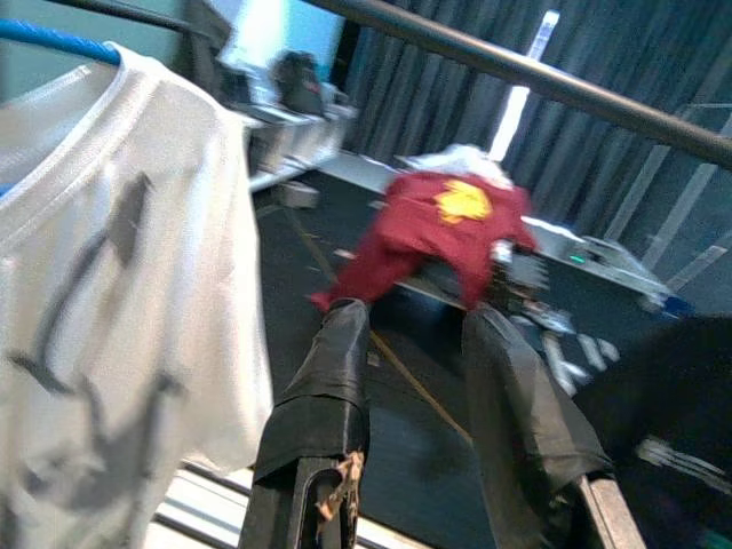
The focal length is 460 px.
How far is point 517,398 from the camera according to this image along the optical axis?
70mm

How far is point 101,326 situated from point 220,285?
90mm

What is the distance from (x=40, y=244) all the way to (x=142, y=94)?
0.357 feet

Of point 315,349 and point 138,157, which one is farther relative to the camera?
point 138,157

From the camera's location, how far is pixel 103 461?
35.1cm

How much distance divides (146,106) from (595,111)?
0.33 m

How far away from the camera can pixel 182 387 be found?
0.38 m

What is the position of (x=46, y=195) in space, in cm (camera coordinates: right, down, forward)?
(-17.4, -3.9, 24.9)

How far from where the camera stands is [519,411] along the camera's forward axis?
0.07 meters

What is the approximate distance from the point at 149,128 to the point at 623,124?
35.0cm

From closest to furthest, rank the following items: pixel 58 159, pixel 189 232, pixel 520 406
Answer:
pixel 520 406
pixel 58 159
pixel 189 232

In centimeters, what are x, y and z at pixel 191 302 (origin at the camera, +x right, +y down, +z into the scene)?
(-13.5, 2.7, 35.6)

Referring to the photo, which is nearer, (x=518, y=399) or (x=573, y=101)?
(x=518, y=399)

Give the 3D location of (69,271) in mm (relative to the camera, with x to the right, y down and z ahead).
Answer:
(-181, 3, 279)

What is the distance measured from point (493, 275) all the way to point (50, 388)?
121.3 centimetres

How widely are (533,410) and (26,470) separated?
1.226ft

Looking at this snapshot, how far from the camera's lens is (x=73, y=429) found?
0.32 m

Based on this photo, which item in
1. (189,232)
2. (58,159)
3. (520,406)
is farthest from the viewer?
(189,232)

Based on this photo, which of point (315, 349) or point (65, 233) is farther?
point (65, 233)

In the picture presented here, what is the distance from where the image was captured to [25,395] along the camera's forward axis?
0.29 metres

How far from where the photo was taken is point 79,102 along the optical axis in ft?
0.89

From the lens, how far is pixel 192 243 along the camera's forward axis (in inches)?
13.49

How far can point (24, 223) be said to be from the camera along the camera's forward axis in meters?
0.24
